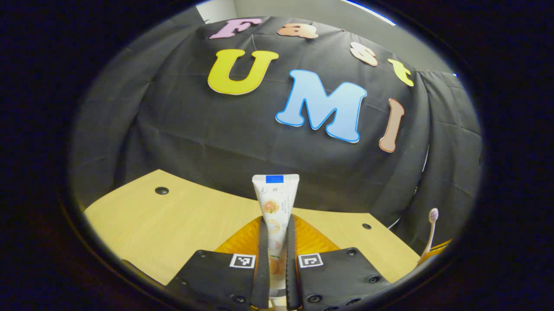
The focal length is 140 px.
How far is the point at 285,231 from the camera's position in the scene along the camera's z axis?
4.22 inches

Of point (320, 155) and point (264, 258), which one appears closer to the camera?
point (264, 258)

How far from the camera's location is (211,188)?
1.981 feet

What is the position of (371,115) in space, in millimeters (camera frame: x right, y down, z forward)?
(453, -235, 517)

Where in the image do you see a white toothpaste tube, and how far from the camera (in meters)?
[275,195], 0.109 meters

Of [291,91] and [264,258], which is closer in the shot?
[264,258]

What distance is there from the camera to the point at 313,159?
577mm

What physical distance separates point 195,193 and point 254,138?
1.146 ft

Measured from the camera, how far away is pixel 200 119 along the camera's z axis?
0.493 meters

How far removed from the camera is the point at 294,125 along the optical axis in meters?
0.526

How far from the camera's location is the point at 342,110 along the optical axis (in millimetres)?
507

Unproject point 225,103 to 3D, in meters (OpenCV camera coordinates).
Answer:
(-0.204, -0.253, 0.482)

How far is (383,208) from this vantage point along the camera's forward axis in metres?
0.697

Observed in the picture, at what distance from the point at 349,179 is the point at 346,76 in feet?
1.860

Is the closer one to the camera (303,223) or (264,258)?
(264,258)

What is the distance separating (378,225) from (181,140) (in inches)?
43.83

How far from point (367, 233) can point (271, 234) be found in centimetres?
62.8

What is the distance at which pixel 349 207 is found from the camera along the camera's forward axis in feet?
2.234
